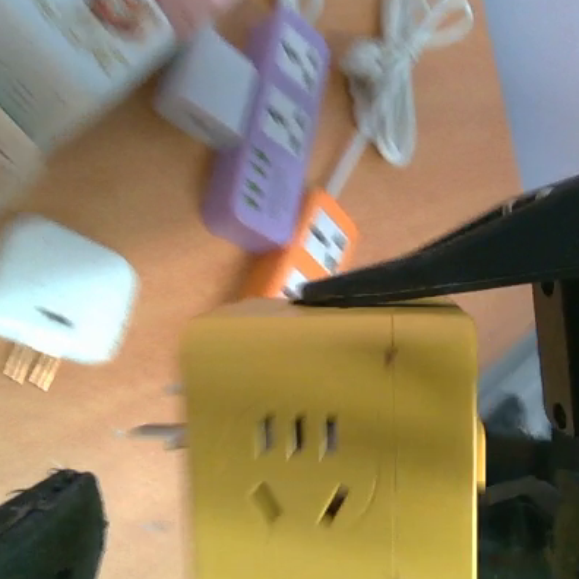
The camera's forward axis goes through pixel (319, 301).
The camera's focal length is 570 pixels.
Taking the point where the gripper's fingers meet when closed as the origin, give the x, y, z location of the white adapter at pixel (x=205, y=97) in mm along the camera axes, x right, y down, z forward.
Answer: [-66, -151, 231]
